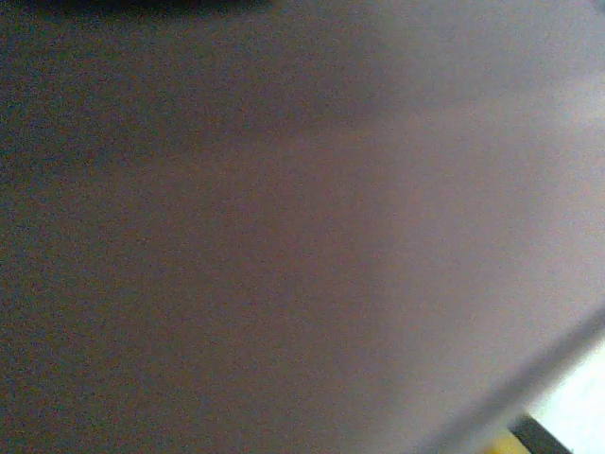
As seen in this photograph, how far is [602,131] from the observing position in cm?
17.2

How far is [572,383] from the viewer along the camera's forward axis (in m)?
0.190

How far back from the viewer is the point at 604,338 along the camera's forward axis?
189 millimetres

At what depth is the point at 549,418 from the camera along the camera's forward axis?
0.184 m
